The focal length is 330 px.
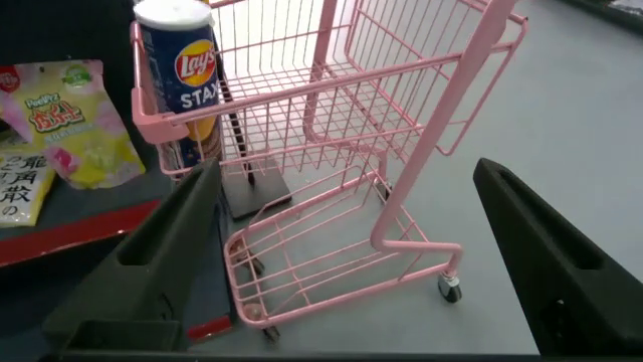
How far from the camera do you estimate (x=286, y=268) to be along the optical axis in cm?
100.0

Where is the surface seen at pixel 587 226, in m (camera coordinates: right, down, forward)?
(0.986, 0.160, 1.198)

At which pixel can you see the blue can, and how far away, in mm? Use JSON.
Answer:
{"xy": [184, 91], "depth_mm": 345}

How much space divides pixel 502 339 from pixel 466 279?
180 mm

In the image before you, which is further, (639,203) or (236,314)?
(639,203)

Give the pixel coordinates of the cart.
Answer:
(401, 120)

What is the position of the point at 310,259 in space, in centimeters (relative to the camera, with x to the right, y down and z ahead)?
(-2.4, 24.4, 104.1)

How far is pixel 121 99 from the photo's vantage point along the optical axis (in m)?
0.538

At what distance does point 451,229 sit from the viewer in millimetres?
1125

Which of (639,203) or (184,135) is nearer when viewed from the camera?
(184,135)

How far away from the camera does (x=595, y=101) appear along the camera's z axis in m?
1.656

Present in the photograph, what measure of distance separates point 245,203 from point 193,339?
18.03 inches

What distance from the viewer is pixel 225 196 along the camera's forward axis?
45.84 inches

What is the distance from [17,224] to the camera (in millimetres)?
519

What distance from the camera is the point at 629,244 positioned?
1.161m

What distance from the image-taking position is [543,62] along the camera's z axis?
1868 mm

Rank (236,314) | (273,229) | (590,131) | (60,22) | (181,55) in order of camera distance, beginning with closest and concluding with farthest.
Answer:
(181,55), (60,22), (236,314), (273,229), (590,131)

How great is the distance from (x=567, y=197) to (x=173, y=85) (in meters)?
1.462

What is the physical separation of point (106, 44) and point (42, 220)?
302mm
